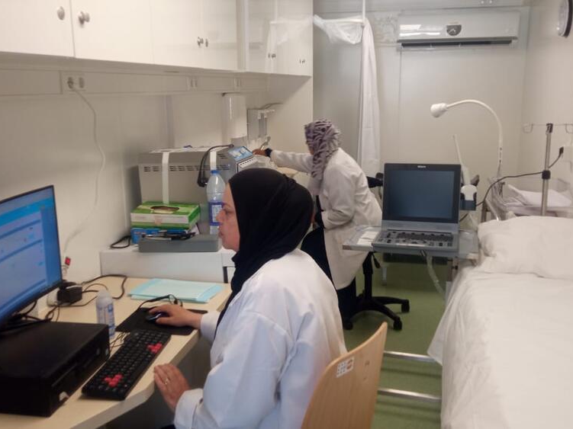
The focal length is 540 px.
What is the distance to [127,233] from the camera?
2.40 metres

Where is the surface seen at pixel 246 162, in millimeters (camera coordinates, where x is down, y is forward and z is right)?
(-242, 2524, -185)

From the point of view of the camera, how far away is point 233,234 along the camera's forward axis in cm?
149

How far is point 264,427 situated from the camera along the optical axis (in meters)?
1.36

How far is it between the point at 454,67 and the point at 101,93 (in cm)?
346

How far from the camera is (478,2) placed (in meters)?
4.48

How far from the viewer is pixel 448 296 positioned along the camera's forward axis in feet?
8.73

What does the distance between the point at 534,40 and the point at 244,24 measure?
109 inches

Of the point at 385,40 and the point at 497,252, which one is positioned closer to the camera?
the point at 497,252

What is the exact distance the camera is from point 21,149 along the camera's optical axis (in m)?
1.75

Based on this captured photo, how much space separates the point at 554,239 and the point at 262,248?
144 cm

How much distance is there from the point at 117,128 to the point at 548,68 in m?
2.95

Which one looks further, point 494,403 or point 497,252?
point 497,252

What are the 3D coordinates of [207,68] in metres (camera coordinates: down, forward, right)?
(-0.60, 2.20, -0.32)

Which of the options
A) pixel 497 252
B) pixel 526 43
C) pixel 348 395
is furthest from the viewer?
pixel 526 43

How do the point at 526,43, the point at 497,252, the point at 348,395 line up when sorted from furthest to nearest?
the point at 526,43
the point at 497,252
the point at 348,395

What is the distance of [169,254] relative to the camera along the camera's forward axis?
7.07 feet

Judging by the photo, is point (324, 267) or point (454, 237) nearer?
point (454, 237)

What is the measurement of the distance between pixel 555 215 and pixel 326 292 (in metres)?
1.77

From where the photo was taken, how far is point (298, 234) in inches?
58.0

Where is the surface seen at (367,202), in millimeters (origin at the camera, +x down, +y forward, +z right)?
(-74, 3255, 489)

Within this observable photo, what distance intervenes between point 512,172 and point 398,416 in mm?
2978

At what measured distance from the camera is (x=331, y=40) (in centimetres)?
452
